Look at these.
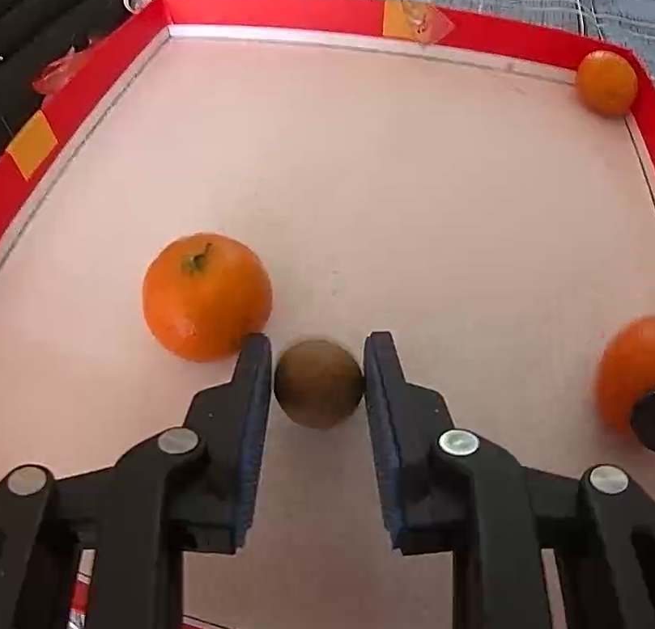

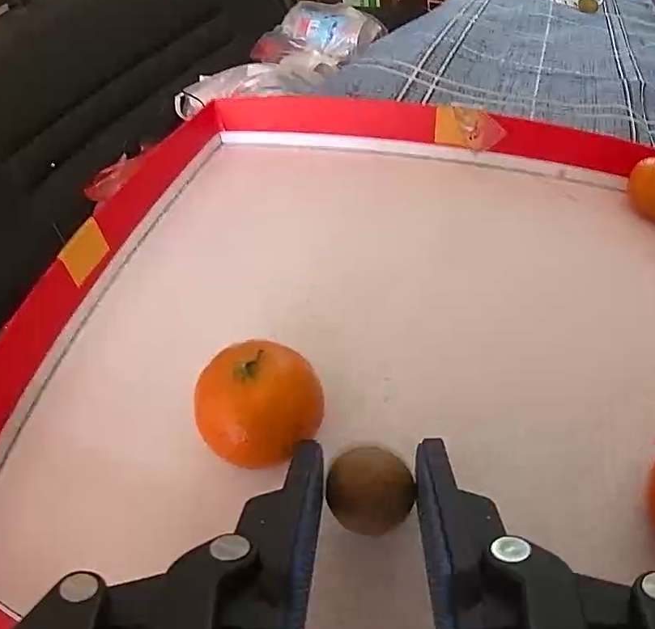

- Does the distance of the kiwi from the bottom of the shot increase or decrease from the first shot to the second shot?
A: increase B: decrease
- B
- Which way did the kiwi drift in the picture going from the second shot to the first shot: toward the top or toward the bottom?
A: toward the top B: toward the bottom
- A
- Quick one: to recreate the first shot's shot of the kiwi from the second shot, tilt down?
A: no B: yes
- B
